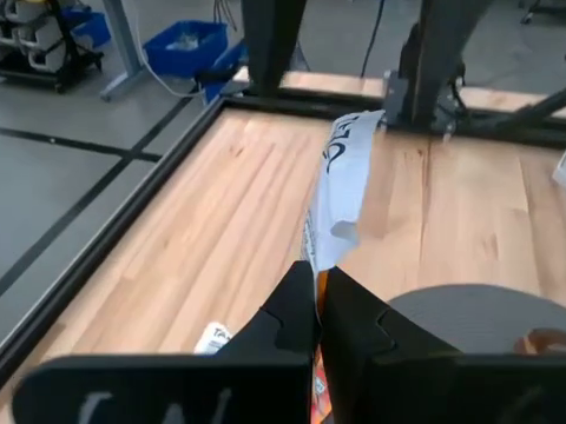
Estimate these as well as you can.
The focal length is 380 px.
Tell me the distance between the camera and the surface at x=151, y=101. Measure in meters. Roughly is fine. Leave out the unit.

2.6

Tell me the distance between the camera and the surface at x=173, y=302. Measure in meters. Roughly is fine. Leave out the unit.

0.4

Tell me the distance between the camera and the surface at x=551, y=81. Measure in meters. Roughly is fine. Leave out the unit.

2.5

